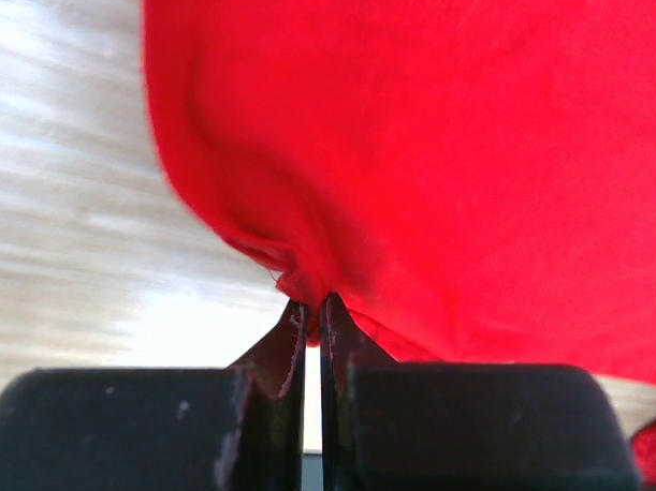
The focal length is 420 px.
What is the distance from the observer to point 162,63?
109 mm

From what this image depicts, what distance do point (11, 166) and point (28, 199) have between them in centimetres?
1.0

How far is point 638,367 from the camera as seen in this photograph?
0.248 m

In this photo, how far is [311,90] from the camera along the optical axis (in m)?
0.124

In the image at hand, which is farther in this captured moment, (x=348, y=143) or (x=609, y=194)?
(x=609, y=194)

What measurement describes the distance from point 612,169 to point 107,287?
193 millimetres

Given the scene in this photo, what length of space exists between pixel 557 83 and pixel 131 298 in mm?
162

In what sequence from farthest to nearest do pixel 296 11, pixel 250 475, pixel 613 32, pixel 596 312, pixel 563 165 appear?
pixel 596 312
pixel 563 165
pixel 613 32
pixel 296 11
pixel 250 475

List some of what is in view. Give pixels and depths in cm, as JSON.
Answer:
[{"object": "table", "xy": [57, 203], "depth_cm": 12.3}]

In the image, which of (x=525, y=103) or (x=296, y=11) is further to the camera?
(x=525, y=103)

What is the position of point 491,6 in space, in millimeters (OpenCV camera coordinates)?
(47, -68, 120)

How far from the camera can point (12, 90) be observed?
105 mm

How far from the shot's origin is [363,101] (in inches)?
5.06

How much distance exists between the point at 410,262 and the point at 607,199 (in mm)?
86

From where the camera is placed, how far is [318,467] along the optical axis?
227 mm

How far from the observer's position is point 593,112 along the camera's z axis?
0.147 m

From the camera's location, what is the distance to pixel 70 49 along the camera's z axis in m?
0.103

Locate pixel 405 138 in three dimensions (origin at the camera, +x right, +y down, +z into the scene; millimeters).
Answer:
(25, -35, 138)
